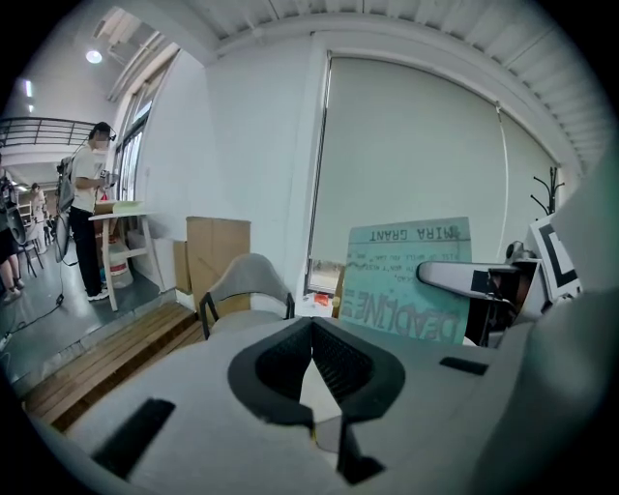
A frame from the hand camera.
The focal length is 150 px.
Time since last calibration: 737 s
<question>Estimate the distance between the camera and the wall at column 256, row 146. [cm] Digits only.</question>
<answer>79.7</answer>
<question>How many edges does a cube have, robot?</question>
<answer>A cube has 12 edges.</answer>
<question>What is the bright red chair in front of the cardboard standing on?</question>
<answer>The chair in front of the cardboard is grey, not red, and its base is hidden from my view.</answer>
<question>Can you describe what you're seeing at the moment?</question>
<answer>I see a bright white-walled room through a wide-angle lens, with a teal book cover, a grey chair and cardboard ahead of my gripper, and people standing near a table on the left.</answer>
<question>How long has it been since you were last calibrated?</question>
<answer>737 seconds</answer>
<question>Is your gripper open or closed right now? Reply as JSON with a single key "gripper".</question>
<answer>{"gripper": "open"}</answer>
